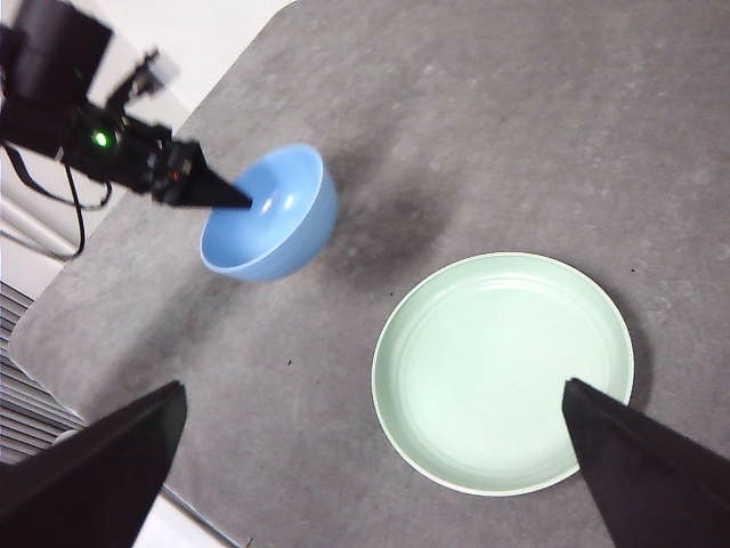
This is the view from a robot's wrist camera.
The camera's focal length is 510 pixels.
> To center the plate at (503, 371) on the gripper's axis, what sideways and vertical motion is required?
101 mm right and 147 mm down
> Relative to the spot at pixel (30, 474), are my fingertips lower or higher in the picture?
higher
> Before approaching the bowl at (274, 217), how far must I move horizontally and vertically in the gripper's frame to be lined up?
99 mm left and 61 mm down
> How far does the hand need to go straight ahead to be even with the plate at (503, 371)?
245 mm
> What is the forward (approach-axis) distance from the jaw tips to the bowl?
391 mm
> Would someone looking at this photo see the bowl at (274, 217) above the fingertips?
yes
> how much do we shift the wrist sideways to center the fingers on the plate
101 mm right
